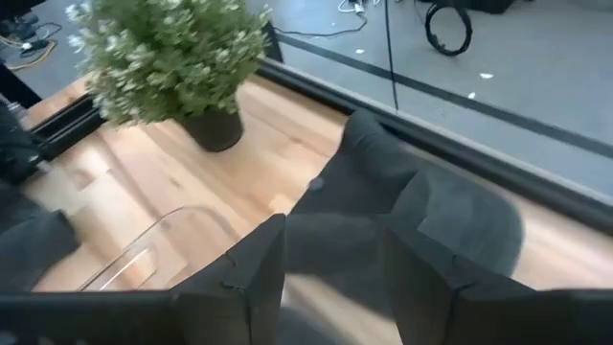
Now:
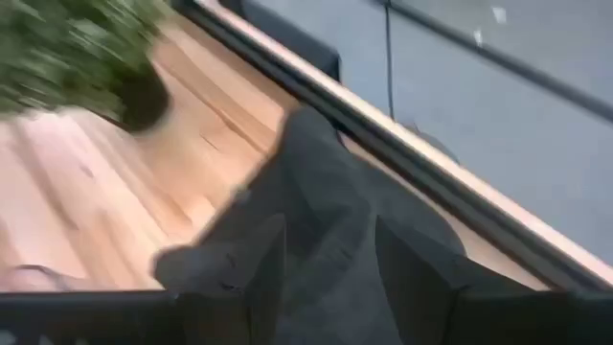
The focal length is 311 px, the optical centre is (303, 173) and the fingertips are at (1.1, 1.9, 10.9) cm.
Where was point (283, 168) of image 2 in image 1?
[347, 156]
